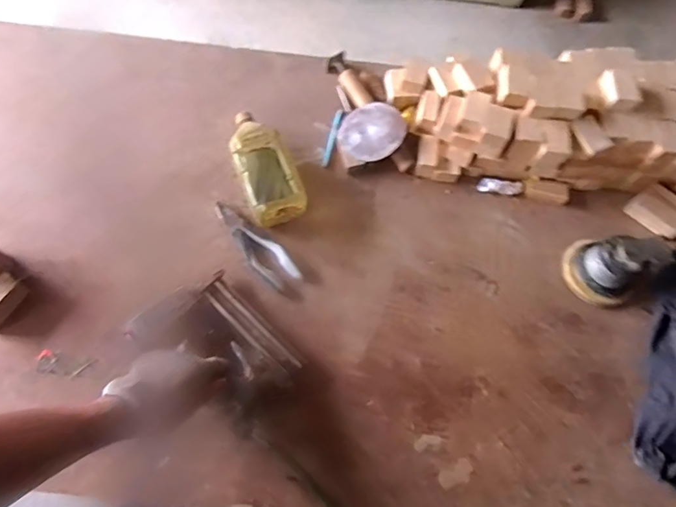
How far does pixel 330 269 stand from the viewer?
0.799 metres

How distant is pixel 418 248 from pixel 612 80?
415 millimetres

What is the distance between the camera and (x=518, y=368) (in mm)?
765

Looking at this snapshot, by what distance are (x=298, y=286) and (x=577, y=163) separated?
512 millimetres

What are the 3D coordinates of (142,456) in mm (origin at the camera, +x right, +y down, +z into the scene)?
(-273, 282, 655)

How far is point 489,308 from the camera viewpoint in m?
0.801

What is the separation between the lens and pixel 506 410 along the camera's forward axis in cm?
73.8

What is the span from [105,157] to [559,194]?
0.813 m

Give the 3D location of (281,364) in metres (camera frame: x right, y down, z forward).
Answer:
(-0.084, 0.164, 0.711)

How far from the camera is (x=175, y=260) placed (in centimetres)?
77.5

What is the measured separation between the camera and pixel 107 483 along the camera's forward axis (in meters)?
0.638

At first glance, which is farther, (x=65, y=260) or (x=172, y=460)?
(x=65, y=260)

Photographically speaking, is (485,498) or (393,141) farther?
(393,141)

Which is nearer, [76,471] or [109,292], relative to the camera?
[76,471]

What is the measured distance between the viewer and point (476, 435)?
72.0 centimetres

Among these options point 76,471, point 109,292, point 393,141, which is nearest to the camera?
point 76,471

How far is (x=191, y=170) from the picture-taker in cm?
85.2

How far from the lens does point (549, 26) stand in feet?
6.390

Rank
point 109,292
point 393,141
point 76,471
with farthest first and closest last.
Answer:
1. point 393,141
2. point 109,292
3. point 76,471

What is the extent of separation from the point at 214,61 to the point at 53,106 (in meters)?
0.317

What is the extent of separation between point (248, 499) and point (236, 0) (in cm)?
190.4

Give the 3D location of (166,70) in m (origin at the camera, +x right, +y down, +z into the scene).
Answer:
(-0.337, -0.360, 0.928)

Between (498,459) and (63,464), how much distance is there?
0.565 meters
